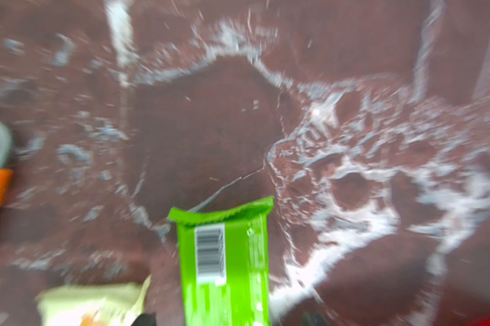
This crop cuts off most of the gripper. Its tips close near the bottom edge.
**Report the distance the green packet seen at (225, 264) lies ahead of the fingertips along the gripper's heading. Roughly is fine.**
0.04 metres

